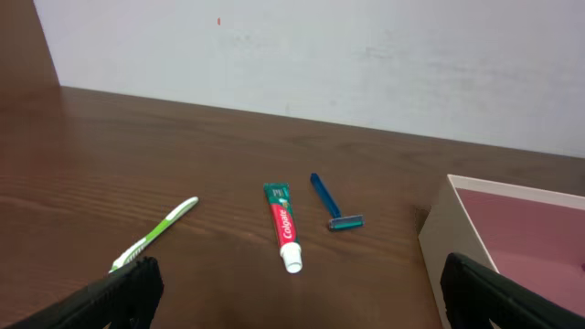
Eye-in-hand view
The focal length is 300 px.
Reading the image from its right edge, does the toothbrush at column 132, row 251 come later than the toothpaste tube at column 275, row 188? yes
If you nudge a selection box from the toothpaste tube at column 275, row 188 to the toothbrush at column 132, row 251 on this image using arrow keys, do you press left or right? left
